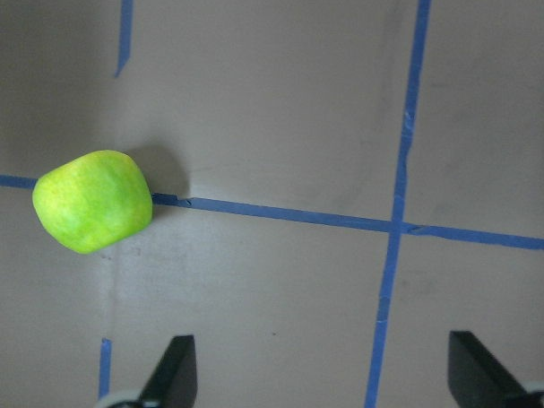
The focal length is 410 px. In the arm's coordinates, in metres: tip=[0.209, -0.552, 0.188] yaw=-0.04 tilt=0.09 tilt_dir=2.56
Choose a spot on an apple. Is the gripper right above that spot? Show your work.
Apple: at (92, 202)
Going straight down, the gripper lands at: (320, 248)
Offset right in the picture ≈ -0.165 m
Offset up in the picture ≈ 0.046 m
Picture right, in the arm's axes = (cos(yaw), sin(yaw)) = (cos(-0.04), sin(-0.04)) = (0.999, -0.040)
Picture up, in the arm's axes = (-sin(yaw), cos(yaw)) = (0.040, 0.999)
Move = offset right × picture right + offset up × picture up = -0.165 × (0.999, -0.040) + 0.046 × (0.040, 0.999) = (-0.163, 0.053) m
Target = tip + move = (0.209, -0.552) + (-0.163, 0.053) = (0.046, -0.499) m
Distance to move = √((-0.163)² + 0.053²) = 0.171 m
Lined up (within 0.02 m)? 0.171 ≥ 0.02, so no
